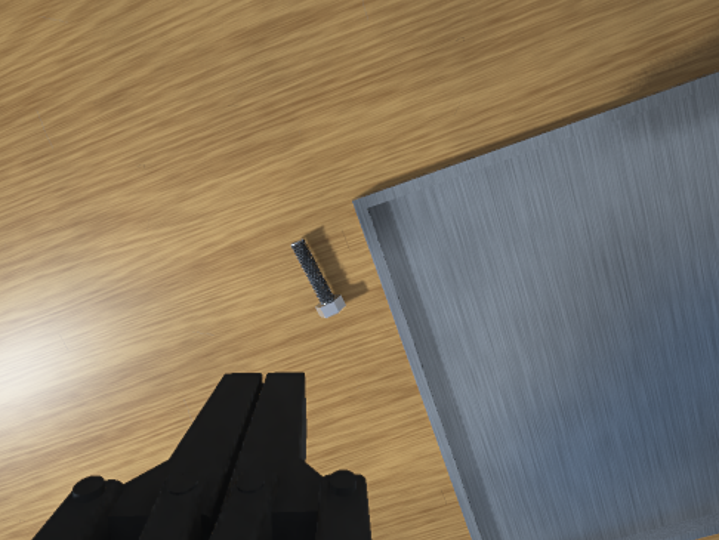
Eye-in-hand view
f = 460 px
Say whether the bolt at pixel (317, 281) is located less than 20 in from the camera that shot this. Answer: Yes.
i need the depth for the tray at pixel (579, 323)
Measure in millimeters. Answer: 233 mm.
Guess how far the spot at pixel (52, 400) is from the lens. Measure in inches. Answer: 9.9 in.
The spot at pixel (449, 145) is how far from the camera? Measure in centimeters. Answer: 21.5 cm.
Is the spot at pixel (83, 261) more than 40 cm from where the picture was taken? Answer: No.
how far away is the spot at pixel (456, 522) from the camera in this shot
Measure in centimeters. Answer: 26.8 cm.
